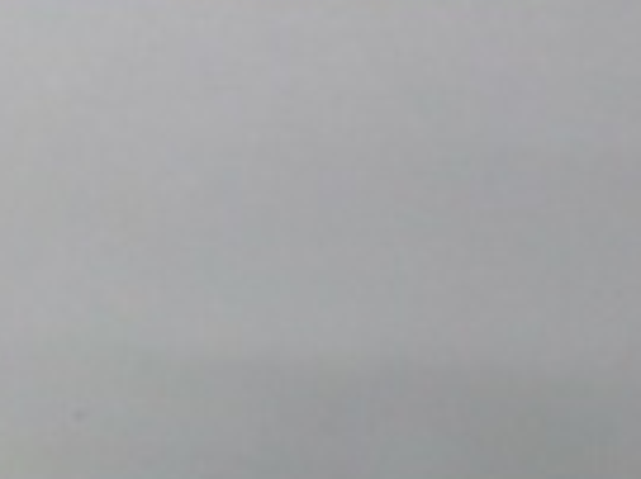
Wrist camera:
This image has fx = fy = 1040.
Input: distance from camera to pixel (287, 324)? In cm, please.
Output: The camera is 23.8 cm from pixel (287, 324).
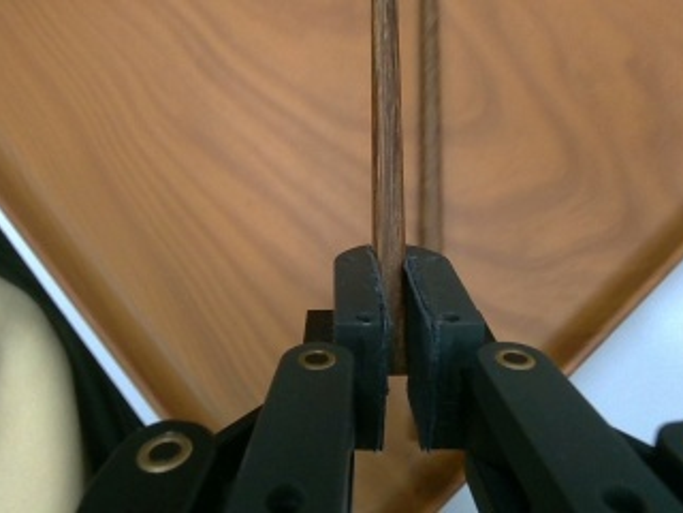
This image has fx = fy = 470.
Input: distance from camera to pixel (455, 157)? In cm, please.
Output: The camera is 15.3 cm from pixel (455, 157).
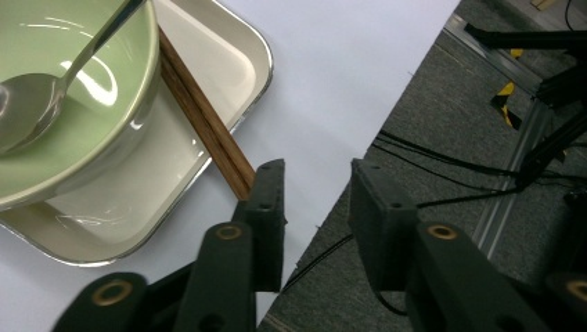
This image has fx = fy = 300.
Input: distance from camera to pixel (476, 204)? In cm, please.
Output: The camera is 90.3 cm from pixel (476, 204).
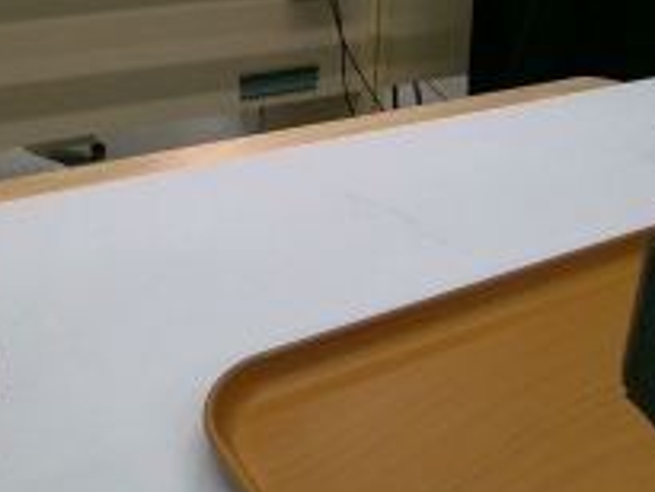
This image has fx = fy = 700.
Input: distance from camera to pixel (177, 110)? In cm, please.
Output: The camera is 149.1 cm from pixel (177, 110).
